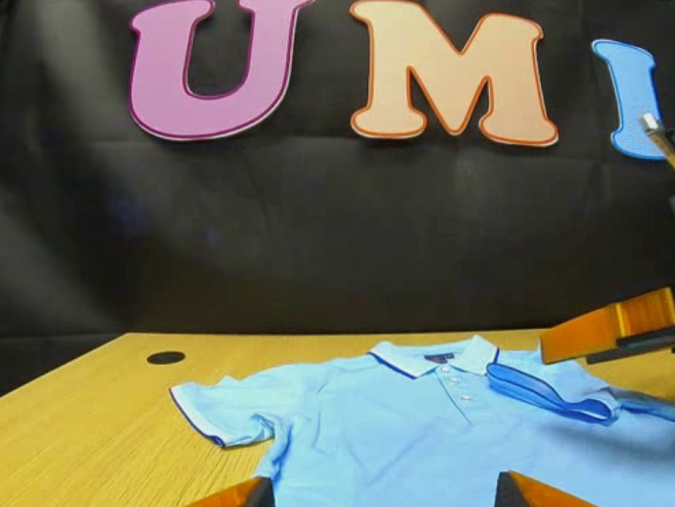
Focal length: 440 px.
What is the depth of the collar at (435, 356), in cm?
55.3
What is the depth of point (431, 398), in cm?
41.3
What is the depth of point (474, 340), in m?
0.56
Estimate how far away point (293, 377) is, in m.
0.46
